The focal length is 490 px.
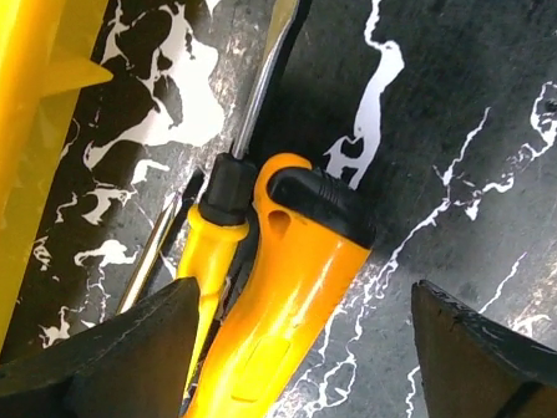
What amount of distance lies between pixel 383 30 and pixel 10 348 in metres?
0.180

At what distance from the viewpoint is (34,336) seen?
190 millimetres

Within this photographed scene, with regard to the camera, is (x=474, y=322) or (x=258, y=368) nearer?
(x=474, y=322)

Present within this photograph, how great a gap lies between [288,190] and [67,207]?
0.083 metres

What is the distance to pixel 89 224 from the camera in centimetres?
16.9

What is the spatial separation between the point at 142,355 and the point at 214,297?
2.15 inches

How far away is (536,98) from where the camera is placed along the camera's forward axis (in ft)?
0.436

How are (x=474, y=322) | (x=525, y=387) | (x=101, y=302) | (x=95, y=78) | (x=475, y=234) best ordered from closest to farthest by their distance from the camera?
(x=525, y=387)
(x=474, y=322)
(x=95, y=78)
(x=475, y=234)
(x=101, y=302)

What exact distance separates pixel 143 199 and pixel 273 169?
54 millimetres

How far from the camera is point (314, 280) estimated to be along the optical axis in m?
0.132

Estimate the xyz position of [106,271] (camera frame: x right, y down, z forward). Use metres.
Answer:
(-0.060, 0.022, 0.175)

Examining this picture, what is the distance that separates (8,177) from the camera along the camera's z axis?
0.102 m

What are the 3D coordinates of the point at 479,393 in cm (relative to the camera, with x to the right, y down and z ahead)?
(3.6, 3.4, 8.4)

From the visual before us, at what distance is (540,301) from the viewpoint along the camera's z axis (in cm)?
15.4

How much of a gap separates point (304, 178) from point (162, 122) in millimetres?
52

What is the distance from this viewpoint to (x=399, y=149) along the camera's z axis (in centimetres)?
14.4

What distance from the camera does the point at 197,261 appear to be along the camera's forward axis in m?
0.146

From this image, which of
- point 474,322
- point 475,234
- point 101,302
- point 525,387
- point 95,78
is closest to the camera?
point 525,387

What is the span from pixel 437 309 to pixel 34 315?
0.491ft

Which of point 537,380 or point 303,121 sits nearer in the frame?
point 537,380

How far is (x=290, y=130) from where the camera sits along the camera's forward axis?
14.7 cm

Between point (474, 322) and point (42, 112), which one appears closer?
point (474, 322)

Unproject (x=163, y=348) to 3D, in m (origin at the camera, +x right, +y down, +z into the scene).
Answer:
(-0.026, 0.032, 0.111)
